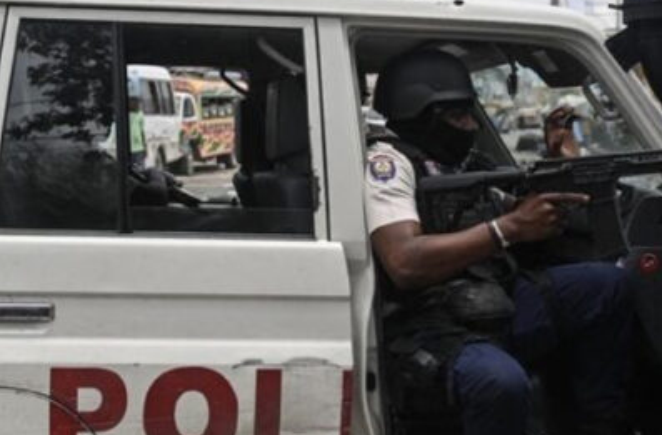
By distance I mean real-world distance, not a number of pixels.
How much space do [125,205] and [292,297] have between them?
0.50 m

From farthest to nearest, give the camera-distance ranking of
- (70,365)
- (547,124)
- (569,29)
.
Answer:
(547,124)
(569,29)
(70,365)

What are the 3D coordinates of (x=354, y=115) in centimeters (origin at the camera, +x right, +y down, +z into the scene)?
(6, -27, 291)

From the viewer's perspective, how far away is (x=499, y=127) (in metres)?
4.15

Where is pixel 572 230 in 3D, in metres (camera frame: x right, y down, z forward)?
(0.77, 0.04, 3.51)

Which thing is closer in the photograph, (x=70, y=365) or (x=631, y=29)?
(x=70, y=365)

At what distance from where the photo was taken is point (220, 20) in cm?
287

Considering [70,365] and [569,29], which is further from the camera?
[569,29]

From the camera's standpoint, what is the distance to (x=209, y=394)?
2711 mm

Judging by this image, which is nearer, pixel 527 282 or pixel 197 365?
pixel 197 365

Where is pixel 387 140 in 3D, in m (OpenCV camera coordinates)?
(0.16, -0.22, 3.15)

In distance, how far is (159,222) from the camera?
2.81 meters

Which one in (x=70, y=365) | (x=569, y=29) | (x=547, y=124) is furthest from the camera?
(x=547, y=124)

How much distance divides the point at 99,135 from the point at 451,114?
109 cm

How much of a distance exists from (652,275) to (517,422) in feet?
2.51

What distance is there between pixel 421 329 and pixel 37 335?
1.08 meters

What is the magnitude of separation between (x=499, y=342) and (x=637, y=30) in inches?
42.0

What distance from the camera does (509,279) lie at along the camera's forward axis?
3.32 m

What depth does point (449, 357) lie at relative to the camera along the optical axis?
2.98 metres

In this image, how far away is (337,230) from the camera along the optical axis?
9.41 ft

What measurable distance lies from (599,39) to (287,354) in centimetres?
129

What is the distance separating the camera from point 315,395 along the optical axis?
274 centimetres

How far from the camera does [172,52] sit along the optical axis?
10.4 ft
